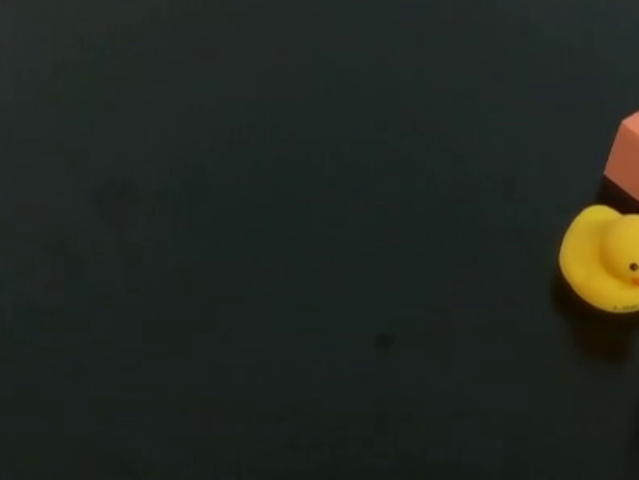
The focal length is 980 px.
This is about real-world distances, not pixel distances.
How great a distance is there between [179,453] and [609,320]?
0.21 metres

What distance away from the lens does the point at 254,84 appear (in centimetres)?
58.1

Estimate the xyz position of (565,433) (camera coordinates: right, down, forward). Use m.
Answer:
(0.107, 0.084, 0.423)

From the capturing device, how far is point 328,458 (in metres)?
0.41

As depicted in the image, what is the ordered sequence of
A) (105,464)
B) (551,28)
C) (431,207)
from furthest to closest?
1. (551,28)
2. (431,207)
3. (105,464)

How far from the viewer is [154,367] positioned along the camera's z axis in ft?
1.45

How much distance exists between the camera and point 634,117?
1.703 feet

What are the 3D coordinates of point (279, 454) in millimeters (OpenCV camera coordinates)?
(-16, 90, 412)

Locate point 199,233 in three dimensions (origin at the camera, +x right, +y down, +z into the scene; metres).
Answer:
(-0.061, -0.003, 0.497)

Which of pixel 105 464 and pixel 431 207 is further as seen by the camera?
pixel 431 207

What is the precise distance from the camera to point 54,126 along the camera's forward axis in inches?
21.63

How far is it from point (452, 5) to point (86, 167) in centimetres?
26.9

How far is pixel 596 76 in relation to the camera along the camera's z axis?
597 millimetres

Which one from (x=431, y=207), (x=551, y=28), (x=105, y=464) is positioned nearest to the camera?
(x=105, y=464)

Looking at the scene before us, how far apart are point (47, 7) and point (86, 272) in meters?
0.23

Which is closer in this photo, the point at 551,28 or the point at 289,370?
the point at 289,370

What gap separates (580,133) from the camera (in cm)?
56.1

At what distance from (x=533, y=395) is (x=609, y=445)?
1.51 inches

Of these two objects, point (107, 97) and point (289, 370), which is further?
point (107, 97)

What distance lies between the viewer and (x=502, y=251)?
49.6 centimetres

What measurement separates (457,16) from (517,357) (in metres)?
0.27

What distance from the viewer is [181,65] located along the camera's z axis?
0.59 meters

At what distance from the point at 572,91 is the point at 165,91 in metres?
0.24
